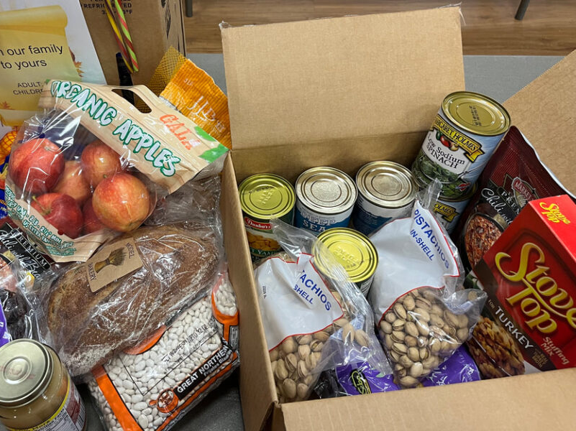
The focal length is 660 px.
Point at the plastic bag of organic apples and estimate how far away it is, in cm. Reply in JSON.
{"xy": [98, 164], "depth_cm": 79.6}
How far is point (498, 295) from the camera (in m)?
0.695
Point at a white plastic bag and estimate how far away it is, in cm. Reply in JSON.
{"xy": [420, 297], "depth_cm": 73.1}
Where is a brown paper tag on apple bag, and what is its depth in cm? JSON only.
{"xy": [139, 130], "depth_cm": 78.5}
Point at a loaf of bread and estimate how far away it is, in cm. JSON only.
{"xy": [130, 297], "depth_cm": 72.7}
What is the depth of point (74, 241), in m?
0.774
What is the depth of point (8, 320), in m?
0.741
